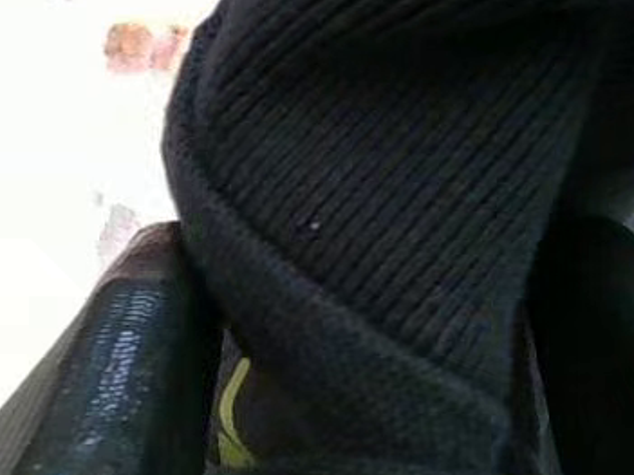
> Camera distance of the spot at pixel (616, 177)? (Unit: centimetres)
The camera is 7.7 centimetres from the spot at pixel (616, 177).
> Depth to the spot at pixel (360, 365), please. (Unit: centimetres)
Roughly 6.9 centimetres from the viewpoint.
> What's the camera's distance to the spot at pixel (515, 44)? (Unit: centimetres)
About 6.2 centimetres.
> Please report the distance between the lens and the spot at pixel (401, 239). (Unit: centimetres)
6.6 centimetres.
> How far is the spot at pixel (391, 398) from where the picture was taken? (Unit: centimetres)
Maybe 6.9 centimetres.
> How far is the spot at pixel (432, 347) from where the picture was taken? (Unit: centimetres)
It's about 6.8 centimetres away.
